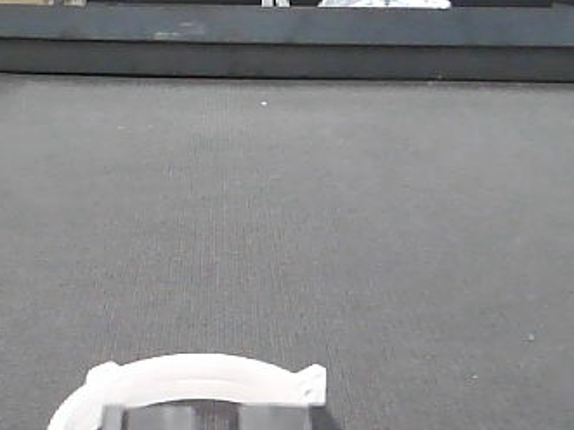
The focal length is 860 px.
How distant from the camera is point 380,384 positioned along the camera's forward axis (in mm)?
409

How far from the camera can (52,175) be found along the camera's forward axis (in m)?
0.655

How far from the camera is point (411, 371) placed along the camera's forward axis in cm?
42.0

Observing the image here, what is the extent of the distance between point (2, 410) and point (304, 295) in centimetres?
18.5

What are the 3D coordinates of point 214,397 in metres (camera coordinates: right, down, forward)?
(-0.033, 0.082, 0.379)

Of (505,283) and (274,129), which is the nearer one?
(505,283)

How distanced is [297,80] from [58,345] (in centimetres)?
61.2

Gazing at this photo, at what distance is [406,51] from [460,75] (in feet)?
0.223

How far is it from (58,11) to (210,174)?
0.431 m

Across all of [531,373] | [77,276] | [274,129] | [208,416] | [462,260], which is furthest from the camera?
[274,129]

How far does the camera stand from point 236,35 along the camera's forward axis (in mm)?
1008

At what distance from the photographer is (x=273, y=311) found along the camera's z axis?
466 millimetres

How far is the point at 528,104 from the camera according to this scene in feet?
3.004

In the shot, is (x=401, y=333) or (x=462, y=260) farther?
(x=462, y=260)

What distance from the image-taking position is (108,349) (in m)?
0.419

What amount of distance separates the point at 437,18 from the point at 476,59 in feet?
0.219

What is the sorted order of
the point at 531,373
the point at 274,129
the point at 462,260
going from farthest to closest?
the point at 274,129, the point at 462,260, the point at 531,373

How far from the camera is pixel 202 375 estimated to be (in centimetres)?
37.9

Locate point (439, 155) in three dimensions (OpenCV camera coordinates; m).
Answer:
(0.128, -0.051, 0.740)

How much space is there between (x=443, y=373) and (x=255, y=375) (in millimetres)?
100

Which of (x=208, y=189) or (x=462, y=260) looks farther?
(x=208, y=189)

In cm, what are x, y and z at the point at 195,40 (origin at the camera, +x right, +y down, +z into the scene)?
(-10.9, -20.6, 100.7)

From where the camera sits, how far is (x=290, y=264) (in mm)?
523
